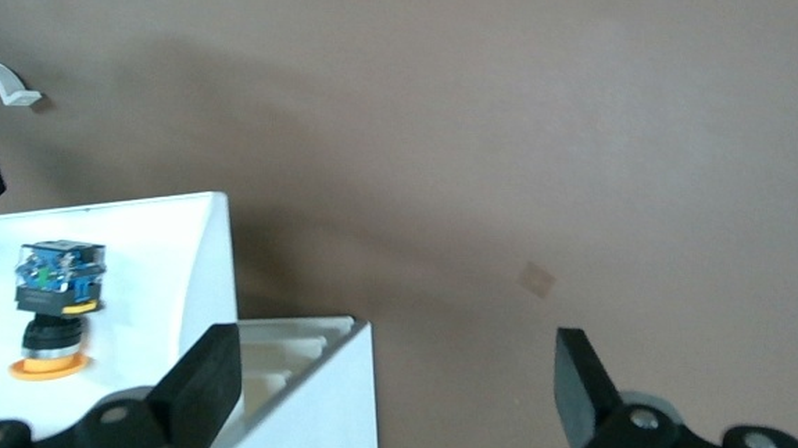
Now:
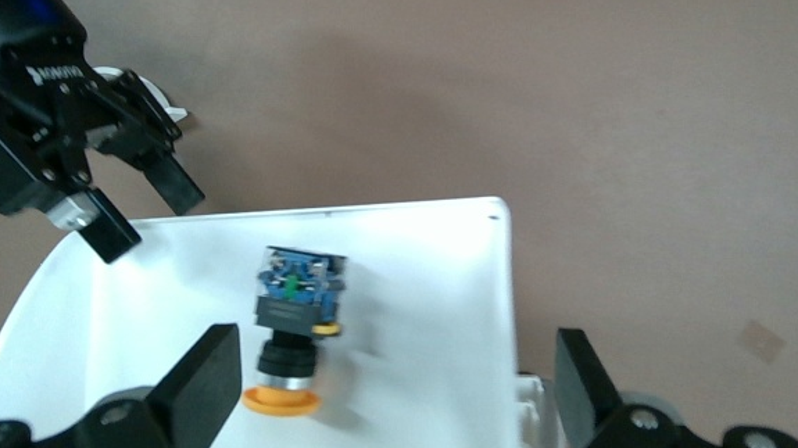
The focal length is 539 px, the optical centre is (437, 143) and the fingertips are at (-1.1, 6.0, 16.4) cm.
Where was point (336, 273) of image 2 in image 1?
[88, 262]
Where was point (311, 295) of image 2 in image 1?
[60, 283]
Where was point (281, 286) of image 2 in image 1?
[35, 277]
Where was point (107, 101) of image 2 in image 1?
out of view
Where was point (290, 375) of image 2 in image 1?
[52, 347]
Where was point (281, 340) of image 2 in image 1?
[42, 321]
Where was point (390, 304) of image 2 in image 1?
[139, 283]
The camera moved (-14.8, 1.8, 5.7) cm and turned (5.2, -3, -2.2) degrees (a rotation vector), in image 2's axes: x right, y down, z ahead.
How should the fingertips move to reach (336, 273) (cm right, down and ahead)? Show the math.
Same point in image 1: (88, 262)
Lens distortion: small
With the camera's turn undone = (88, 262) rotated by (-5.2, 3, 2.2) degrees = (114, 297)
Disparity in x = 114 − 336 = -222 px
Pixels from centre = 114 − 437 = -323 px
Depth = (focal length × move right − pixels from centre × move ahead) / disparity = (539 × (-14.8) − (-323) × 5.7) / (-222) = (-7977.2 − (-1841.1)) / (-222) = -6136.1 / (-222) = 27.6 cm
Right of the camera = (x − centre x) × depth / focal length = (336 − 437) × 27.6 / 539 = -5.2 cm
Down from the camera = (y − centre y) × depth / focal length = (273 − 143) × 27.6 / 539 = 6.7 cm
Offset = (right, down, depth) − fingertips = (-5.2, 6.7, 27.6) − (-1.1, 6.0, 16.4) = (-4.1, 0.7, 11.2) cm
Between the fingers? no
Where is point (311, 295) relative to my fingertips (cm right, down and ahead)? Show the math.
Same point in image 1: (60, 283)
Lens distortion: small
With the camera's turn undone = (60, 283) rotated by (-5.2, 3, 2.2) degrees = (85, 317)
Disparity in x = 85 − 311 = -226 px
Pixels from centre = 85 − 437 = -352 px
Depth = (focal length × move right − pixels from centre × move ahead) / disparity = (539 × (-14.8) − (-352) × 5.7) / (-226) = (-7977.2 − (-2006.4)) / (-226) = -5970.8 / (-226) = 26.4 cm
Right of the camera = (x − centre x) × depth / focal length = (311 − 437) × 26.4 / 539 = -6.2 cm
Down from the camera = (y − centre y) × depth / focal length = (295 − 143) × 26.4 / 539 = 7.4 cm
Offset = (right, down, depth) − fingertips = (-6.2, 7.4, 26.4) − (-1.1, 6.0, 16.4) = (-5.1, 1.4, 10.0) cm
Between the fingers? no
